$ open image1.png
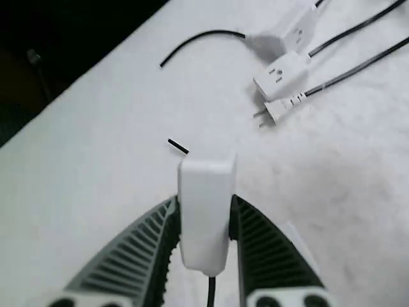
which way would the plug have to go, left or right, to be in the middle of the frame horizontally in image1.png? Left
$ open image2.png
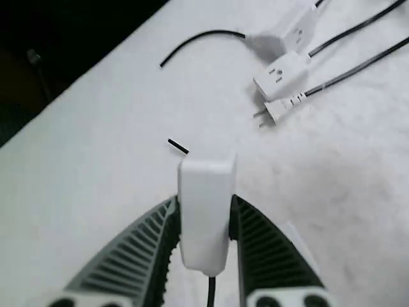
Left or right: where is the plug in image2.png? Right
